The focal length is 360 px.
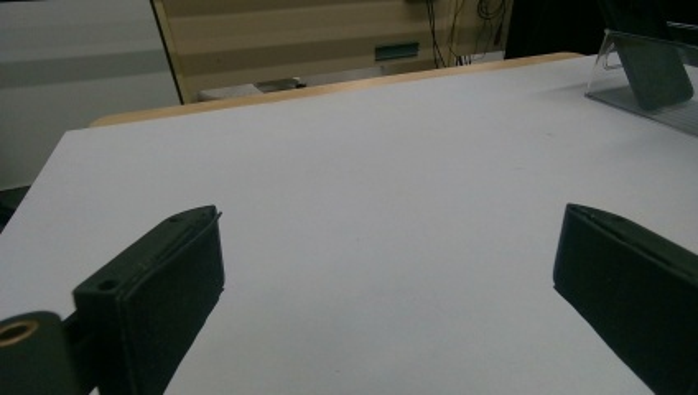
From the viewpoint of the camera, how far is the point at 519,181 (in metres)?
0.276

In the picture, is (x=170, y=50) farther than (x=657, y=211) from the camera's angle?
Yes

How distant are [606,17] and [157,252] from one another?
0.494 m

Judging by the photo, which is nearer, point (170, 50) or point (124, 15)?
point (124, 15)

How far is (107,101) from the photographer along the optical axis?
48.69 inches

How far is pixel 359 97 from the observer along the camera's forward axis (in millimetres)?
433

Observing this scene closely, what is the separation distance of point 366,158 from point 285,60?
1.253 metres

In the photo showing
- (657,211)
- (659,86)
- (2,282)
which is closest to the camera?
(2,282)

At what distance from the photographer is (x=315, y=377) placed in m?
0.155

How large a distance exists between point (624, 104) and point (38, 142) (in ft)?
5.287

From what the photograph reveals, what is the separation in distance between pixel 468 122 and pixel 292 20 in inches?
46.82

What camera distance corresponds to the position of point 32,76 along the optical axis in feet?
3.672

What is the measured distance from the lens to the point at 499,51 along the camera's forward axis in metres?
1.703

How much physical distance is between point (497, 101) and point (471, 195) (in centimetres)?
20.7

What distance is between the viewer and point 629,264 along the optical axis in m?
0.069

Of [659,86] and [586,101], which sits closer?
[659,86]

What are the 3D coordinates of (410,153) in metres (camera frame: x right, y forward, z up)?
(0.054, 0.316, 0.039)

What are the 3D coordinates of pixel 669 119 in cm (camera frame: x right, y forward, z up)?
(31.5, 34.9, 7.7)

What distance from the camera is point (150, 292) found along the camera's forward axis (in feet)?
0.209

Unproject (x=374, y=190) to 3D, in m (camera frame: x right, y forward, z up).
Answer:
(0.019, 0.272, 0.006)

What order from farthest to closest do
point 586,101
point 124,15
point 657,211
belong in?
point 124,15 > point 586,101 > point 657,211

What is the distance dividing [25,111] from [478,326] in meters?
1.537

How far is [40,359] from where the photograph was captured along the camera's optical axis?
0.160 ft
